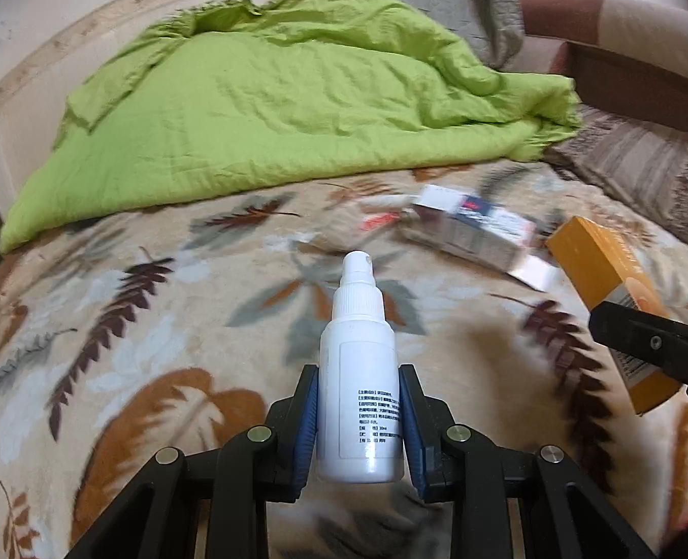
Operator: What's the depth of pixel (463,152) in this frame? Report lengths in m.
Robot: Around 0.479 meters
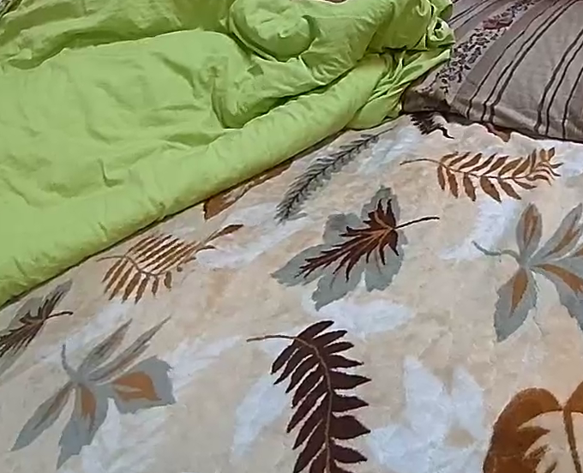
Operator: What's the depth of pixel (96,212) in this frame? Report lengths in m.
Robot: Around 0.626 meters
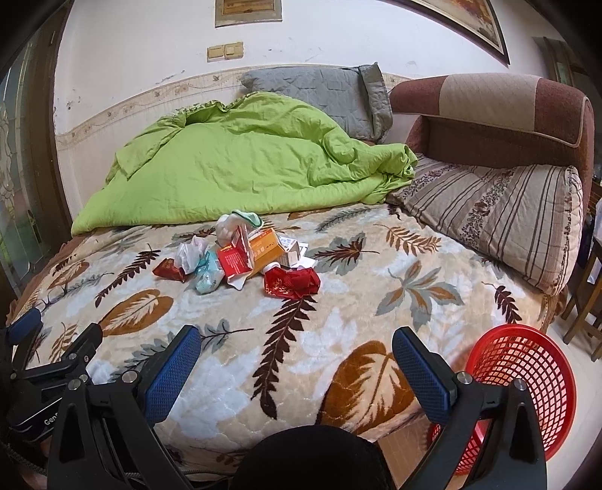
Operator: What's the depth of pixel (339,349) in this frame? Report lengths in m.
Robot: Around 0.259 meters
